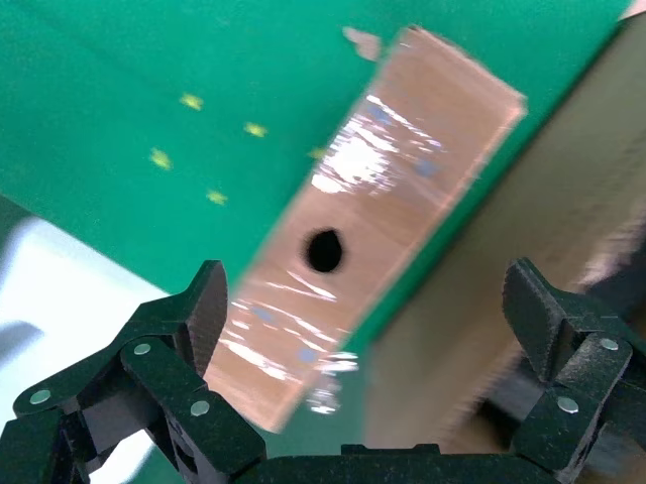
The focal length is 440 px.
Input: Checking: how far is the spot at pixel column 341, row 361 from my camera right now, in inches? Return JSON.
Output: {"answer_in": 18.5}
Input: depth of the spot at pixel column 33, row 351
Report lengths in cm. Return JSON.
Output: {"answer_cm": 54.2}
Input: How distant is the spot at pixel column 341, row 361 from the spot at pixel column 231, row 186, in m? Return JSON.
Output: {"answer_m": 0.216}
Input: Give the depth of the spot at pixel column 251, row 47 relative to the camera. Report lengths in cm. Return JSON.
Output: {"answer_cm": 37.7}
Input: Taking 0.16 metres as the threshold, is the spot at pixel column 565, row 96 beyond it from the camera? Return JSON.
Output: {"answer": true}
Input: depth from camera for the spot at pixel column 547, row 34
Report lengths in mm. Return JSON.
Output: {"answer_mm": 339}
